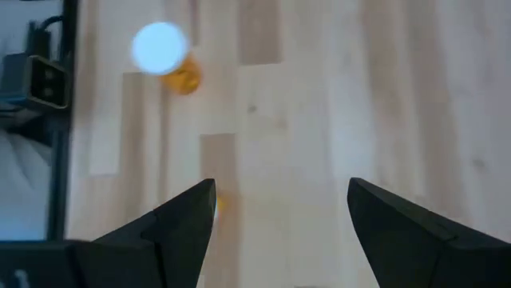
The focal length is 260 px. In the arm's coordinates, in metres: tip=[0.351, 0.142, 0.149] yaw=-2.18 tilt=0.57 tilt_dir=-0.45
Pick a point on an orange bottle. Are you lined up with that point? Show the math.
Orange bottle: at (164, 52)
Spot straight below the gripper: (285, 195)
Offset right in the picture ~ -0.098 m
Offset up in the picture ~ 0.114 m
Picture right, in the arm's axes = (cos(yaw), sin(yaw)) = (cos(-2.18), sin(-2.18)) = (-0.572, -0.820)
Picture up, in the arm's axes = (-sin(yaw), cos(yaw)) = (0.820, -0.572)
Move = offset right * picture right + offset up * picture up = -0.098 * (-0.572, -0.820) + 0.114 * (0.820, -0.572) = (0.150, 0.015) m
New position = tip + move = (0.351, 0.142) + (0.150, 0.015) = (0.501, 0.157) m
Length of the move = sqrt(0.150**2 + 0.015**2) = 0.151 m
Lined up (within 0.02 m)? 0.151 >= 0.02, so no
